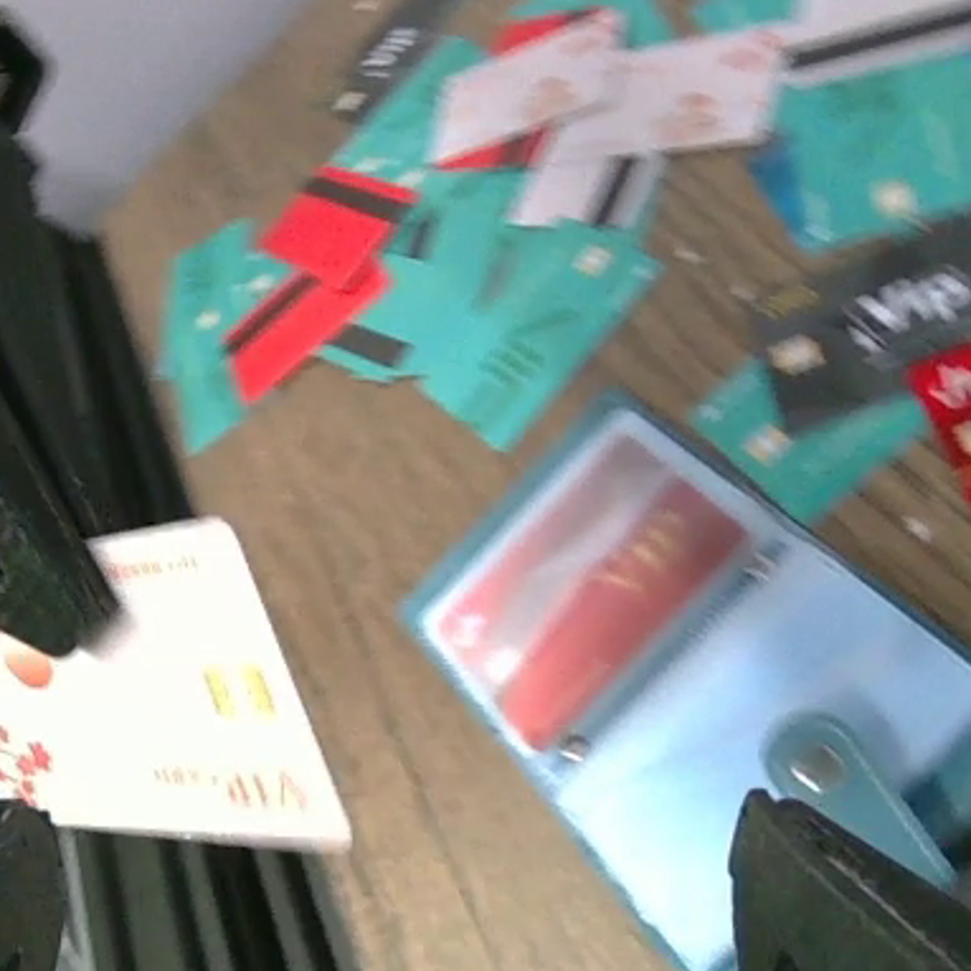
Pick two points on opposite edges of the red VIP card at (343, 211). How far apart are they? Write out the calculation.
Physical size: about 5.5 cm
Edges: (305, 272), (366, 175)
Size in the image = sqrt((366 - 305)^2 + (272 - 175)^2) = 115 px
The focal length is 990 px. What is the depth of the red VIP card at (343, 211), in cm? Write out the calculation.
Distance = focal length * physical size / size in the image = 990 * 5.5 / 115 = 47.3 cm
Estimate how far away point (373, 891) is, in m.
0.302
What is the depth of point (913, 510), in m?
0.257
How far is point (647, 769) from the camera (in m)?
0.258
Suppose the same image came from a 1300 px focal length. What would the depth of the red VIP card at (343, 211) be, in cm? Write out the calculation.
Distance = focal length * physical size / size in the image = 1300 * 5.5 / 115 = 62.2 cm
